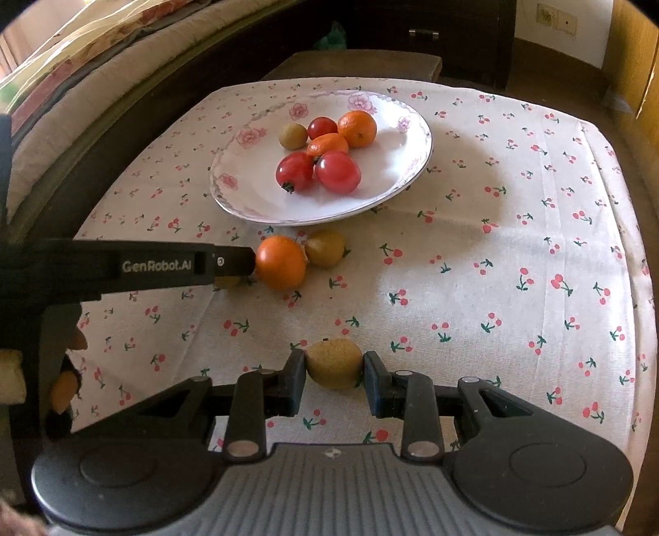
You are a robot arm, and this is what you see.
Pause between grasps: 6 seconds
If I'm looking through this camera, how far away is point (456,367)? -> 162 millimetres
What distance separates the brown fruit seen at (334,364) from the camera? -> 133 millimetres
how far away is point (419,31) from point (311,126) -> 812 millimetres
I want to know how far the brown fruit seen at (334,364) is from point (540,452). -> 96 millimetres
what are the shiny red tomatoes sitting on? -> a white floral plate
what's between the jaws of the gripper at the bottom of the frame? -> A small round brownish fruit is between the jaws.
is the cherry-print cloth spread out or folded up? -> spread out
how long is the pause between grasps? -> The pause between grasps is 6 seconds.
